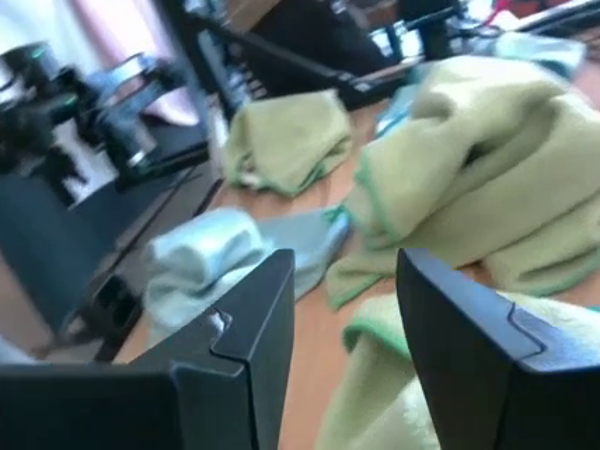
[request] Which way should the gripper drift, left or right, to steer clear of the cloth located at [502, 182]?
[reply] left
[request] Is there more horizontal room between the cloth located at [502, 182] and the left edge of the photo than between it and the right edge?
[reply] yes
